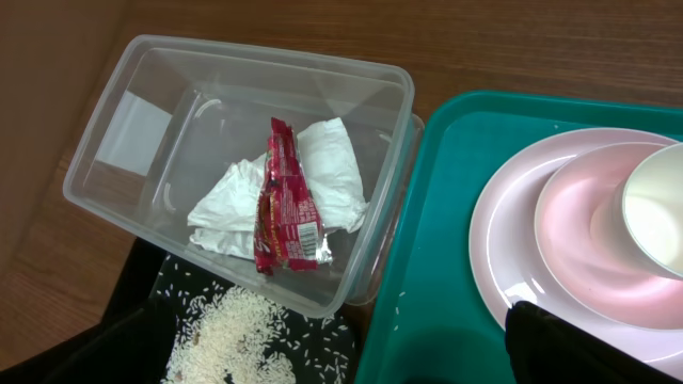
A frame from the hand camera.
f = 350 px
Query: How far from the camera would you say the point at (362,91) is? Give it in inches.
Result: 11.5
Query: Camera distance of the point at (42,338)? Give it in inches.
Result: 17.6
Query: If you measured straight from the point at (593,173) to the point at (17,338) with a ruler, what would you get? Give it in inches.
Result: 27.3
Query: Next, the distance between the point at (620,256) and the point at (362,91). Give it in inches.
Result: 8.7
